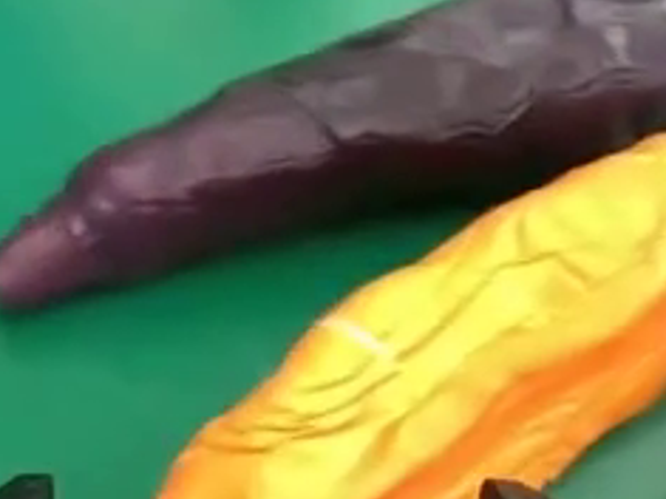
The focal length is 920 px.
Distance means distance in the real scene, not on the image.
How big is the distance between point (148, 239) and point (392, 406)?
5.8 cm

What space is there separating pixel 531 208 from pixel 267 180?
0.143 feet

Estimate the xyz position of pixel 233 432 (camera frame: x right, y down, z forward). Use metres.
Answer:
(-0.013, 0.023, 0.114)

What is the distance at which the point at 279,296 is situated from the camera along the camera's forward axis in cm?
17.4

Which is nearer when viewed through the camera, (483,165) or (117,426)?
(117,426)

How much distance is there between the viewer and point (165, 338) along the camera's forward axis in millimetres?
163

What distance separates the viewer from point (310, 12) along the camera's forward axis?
0.248m

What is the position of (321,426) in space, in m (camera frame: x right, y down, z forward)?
(-0.002, 0.022, 0.115)

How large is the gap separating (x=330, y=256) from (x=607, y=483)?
0.065m

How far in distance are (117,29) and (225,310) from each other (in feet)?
0.330

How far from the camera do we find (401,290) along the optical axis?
0.440 feet

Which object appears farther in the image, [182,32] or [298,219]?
[182,32]

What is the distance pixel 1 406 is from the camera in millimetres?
148

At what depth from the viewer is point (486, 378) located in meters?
0.127

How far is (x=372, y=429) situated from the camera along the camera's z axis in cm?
11.7

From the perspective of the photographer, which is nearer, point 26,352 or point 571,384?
point 571,384

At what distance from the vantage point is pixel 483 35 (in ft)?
0.570
